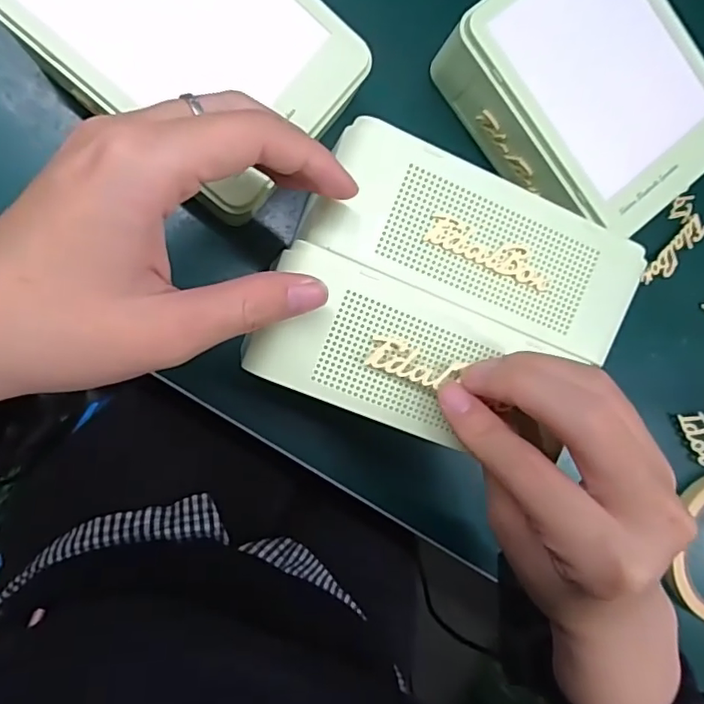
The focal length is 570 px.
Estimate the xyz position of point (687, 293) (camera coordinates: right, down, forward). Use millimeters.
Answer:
(211, -38, 363)

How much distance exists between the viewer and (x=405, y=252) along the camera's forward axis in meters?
0.219

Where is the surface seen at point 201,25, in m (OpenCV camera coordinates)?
(-0.068, -0.147, 0.249)

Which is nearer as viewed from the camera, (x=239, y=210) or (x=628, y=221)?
(x=239, y=210)

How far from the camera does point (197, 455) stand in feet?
1.378

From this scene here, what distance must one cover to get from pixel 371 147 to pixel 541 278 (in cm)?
8.5

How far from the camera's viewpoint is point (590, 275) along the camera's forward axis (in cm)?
23.3

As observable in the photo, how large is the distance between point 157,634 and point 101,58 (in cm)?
24.3

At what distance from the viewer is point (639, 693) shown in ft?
0.776

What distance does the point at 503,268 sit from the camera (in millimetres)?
226

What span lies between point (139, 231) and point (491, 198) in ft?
0.445

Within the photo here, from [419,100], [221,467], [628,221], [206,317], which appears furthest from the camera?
[221,467]

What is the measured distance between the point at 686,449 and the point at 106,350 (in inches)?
13.92

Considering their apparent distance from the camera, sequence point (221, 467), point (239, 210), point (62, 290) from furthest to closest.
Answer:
point (221, 467), point (239, 210), point (62, 290)

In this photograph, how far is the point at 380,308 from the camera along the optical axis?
21.7 centimetres

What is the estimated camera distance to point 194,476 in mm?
422

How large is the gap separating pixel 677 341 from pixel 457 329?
0.716 feet

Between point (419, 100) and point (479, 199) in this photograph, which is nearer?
point (479, 199)

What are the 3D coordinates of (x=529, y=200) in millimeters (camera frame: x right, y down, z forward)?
(71, -61, 229)

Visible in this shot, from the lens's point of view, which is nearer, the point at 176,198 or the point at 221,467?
the point at 176,198

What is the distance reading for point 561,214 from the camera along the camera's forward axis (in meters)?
0.232

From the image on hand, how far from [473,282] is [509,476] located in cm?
7.7

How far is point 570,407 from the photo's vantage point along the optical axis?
0.583 ft
